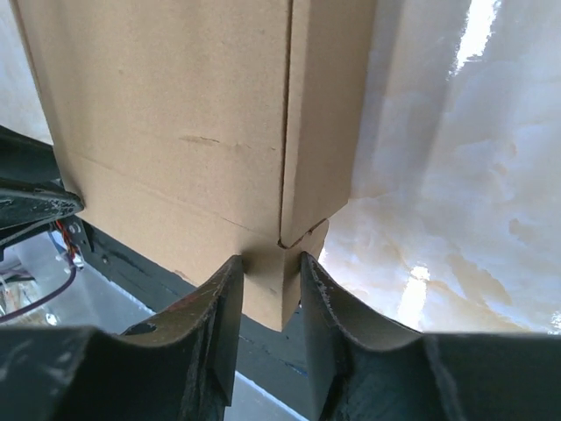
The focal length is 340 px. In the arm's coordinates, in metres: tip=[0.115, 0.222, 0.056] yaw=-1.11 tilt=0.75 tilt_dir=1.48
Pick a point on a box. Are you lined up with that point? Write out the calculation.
Box: at (203, 117)
Spot straight below the gripper: (271, 260)
Error right in the image: about -0.022 m
Error up in the image: about 0.059 m
Image right, in the arm's axes = (cos(yaw), sin(yaw)) = (cos(-1.11), sin(-1.11)) = (0.445, -0.896)
Image up, in the arm's axes = (-sin(yaw), cos(yaw)) = (0.896, 0.445)
Move = error right * image right + error up * image up = -0.022 * (0.445, -0.896) + 0.059 * (0.896, 0.445) = (0.043, 0.046) m
Target = tip + move = (0.115, 0.222) + (0.043, 0.046) = (0.158, 0.268) m
Length of the move = sqrt(0.043^2 + 0.046^2) = 0.063 m
Lined up (within 0.02 m)? 0.063 >= 0.02, so no
